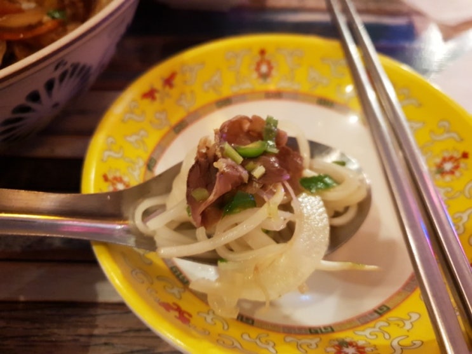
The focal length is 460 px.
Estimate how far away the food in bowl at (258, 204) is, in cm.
16.3
